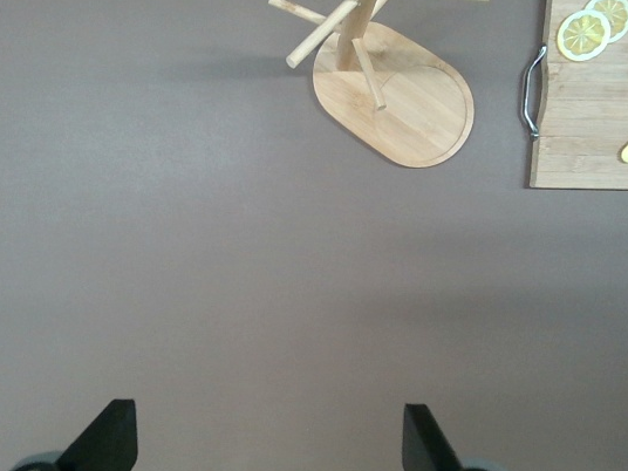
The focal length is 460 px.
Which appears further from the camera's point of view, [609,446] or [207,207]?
[609,446]

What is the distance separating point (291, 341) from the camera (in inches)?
24.85

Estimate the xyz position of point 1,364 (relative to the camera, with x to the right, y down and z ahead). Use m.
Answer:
(-0.453, 0.187, 0.630)

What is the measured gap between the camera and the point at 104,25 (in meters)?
0.581

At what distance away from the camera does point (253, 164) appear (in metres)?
0.604

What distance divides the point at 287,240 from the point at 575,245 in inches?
15.31

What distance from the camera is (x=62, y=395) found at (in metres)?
0.636

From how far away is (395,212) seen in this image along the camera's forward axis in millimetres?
613

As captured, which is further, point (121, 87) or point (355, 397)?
point (355, 397)

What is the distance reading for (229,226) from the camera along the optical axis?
0.612 metres

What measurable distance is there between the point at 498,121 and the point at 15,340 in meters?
0.730

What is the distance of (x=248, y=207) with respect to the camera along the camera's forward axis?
2.001 ft

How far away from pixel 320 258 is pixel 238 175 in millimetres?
156

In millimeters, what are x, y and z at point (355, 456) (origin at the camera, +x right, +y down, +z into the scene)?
(61, 324, 652)

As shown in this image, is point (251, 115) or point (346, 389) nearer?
point (251, 115)

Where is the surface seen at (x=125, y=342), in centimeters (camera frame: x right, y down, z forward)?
(-26.7, 15.2, 62.8)

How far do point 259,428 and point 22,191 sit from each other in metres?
0.466

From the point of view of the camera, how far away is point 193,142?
1.965 feet

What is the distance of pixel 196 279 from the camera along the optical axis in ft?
2.033

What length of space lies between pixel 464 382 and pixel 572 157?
332mm

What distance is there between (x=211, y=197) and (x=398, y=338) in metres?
0.322
